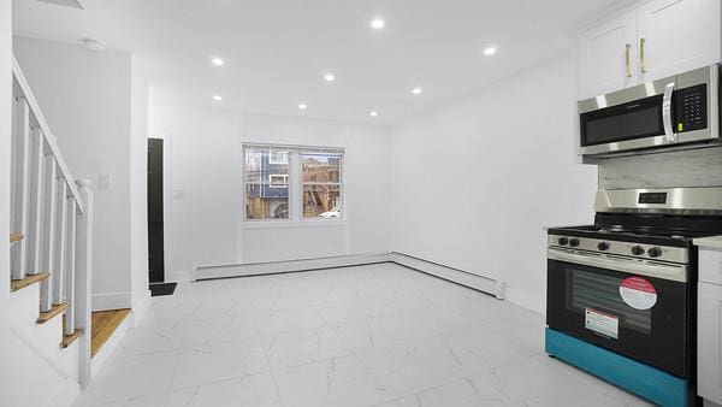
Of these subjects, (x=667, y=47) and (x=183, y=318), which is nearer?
(x=667, y=47)

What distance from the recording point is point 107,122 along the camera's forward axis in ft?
10.2

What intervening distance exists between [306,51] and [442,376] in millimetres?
2961

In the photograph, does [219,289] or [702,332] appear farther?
[219,289]

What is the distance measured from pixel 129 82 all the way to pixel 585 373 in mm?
4470

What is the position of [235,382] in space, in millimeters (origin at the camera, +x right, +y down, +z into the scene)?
(-816, 1159, 2166)

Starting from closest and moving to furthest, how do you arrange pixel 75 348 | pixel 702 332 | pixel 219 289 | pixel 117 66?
pixel 702 332 → pixel 75 348 → pixel 117 66 → pixel 219 289

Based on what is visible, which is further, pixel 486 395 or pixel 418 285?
pixel 418 285

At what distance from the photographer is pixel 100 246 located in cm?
311

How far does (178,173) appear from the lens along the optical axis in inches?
192

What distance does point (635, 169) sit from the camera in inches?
99.3

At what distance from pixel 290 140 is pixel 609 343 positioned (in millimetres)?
4827

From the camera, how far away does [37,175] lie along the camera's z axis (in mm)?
1694

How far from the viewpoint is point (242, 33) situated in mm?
2818

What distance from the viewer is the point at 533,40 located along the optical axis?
294 centimetres

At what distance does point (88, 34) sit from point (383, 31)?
8.21 ft

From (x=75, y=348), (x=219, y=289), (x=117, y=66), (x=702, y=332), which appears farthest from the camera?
(x=219, y=289)

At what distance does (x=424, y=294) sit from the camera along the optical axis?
13.5 ft

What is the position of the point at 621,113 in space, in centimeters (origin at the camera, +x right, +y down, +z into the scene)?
(181, -62, 231)

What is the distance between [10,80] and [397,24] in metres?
2.39

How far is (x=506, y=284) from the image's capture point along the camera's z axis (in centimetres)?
383

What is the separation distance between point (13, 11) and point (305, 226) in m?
4.06

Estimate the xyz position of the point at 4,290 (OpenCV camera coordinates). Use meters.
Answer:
(-1.50, 0.37, 1.41)
